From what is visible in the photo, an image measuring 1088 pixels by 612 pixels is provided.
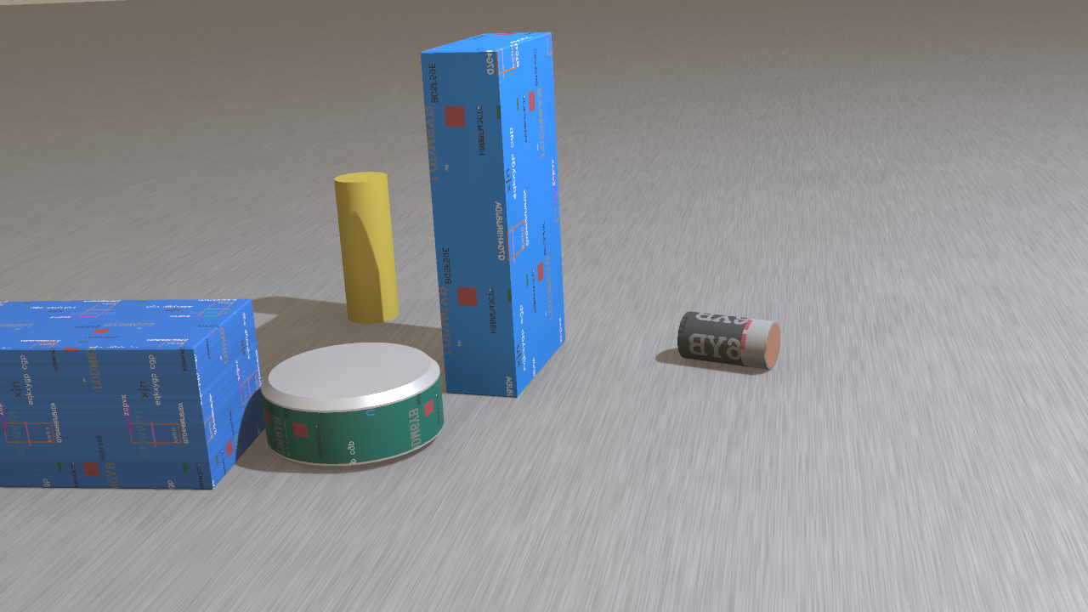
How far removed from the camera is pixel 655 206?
104.0 centimetres

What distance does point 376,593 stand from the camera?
17.87 inches

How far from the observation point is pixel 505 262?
0.61 m

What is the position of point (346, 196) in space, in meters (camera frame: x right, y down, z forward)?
(-0.120, -0.066, 0.745)

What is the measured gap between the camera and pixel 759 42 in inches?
91.05

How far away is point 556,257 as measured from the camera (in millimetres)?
691

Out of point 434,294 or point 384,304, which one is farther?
point 434,294

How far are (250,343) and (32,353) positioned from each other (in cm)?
9.9

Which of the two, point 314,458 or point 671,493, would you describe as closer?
point 671,493

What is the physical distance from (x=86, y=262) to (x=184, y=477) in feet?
1.52

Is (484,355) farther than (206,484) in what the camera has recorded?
Yes

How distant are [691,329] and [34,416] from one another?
330 millimetres

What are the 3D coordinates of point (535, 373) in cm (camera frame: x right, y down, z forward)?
(-0.5, 3.6, 66.2)

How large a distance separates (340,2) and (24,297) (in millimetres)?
3739

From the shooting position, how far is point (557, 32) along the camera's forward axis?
2.74 metres

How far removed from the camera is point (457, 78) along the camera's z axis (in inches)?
23.30

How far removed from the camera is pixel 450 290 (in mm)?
627
